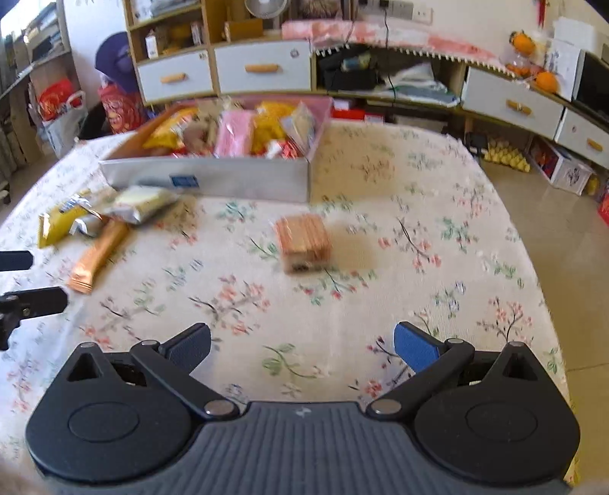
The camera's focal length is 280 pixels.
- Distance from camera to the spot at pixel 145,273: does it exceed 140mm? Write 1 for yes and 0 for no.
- 1
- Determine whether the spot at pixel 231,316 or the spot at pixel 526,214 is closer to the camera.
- the spot at pixel 231,316
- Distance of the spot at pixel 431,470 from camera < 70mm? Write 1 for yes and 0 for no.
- 1
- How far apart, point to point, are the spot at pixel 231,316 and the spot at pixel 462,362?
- 143mm
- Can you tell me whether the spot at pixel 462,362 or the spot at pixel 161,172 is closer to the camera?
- the spot at pixel 462,362
